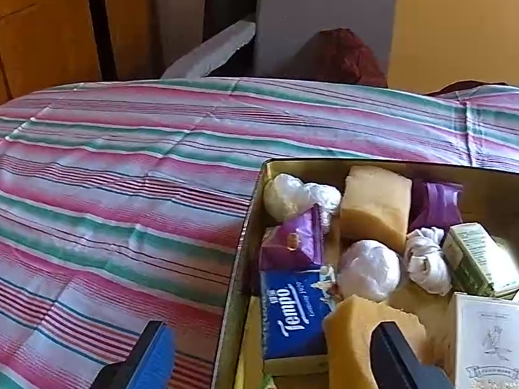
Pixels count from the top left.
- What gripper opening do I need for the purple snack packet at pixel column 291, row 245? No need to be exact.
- 43mm.
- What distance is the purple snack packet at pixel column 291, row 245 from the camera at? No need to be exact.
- 269mm.
